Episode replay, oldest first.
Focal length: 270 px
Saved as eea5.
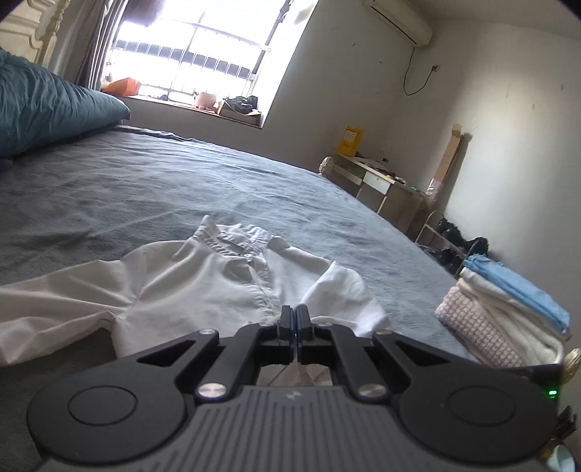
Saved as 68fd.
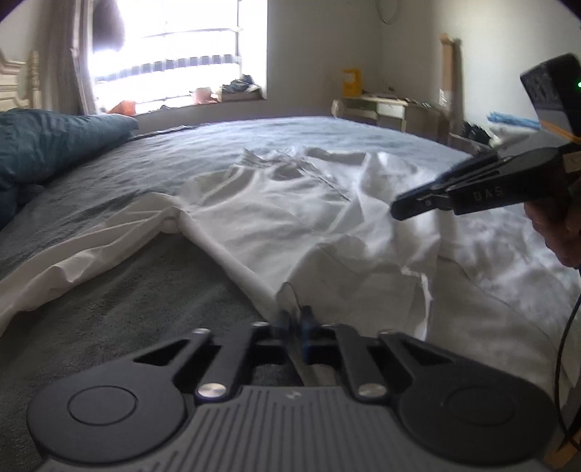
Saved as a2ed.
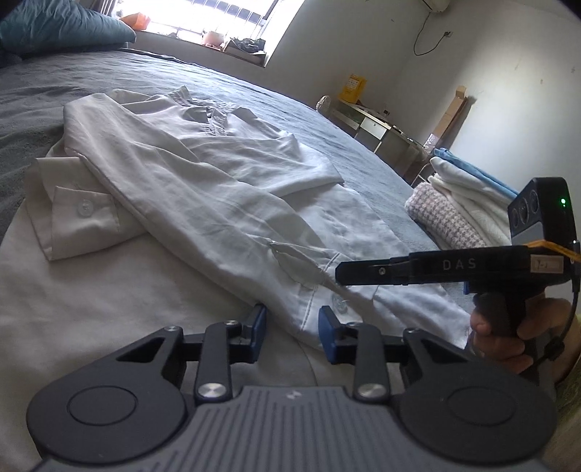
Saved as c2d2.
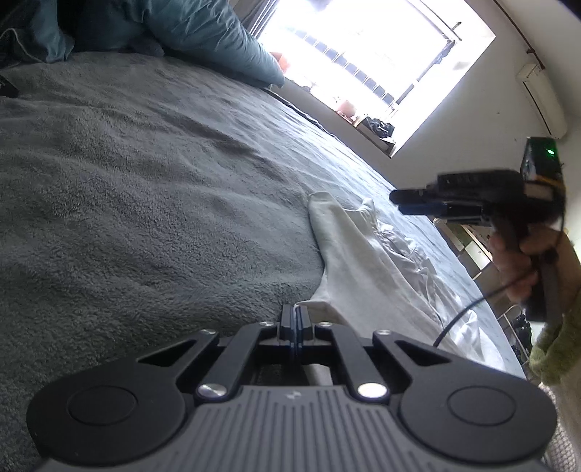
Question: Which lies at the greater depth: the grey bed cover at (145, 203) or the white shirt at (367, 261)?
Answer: The white shirt

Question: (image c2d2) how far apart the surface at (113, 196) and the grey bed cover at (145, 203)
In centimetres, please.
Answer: Roughly 2.2 centimeters

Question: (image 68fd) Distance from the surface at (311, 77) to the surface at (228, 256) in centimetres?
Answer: Roughly 238.0 centimeters

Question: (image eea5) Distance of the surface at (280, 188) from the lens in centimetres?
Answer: Roughly 102.5 centimeters

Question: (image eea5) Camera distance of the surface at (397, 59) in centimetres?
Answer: Roughly 209.8 centimeters

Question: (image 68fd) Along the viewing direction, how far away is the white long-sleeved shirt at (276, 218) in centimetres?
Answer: Roughly 31.1 centimeters

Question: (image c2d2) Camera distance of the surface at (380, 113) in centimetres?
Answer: Roughly 249.2 centimeters

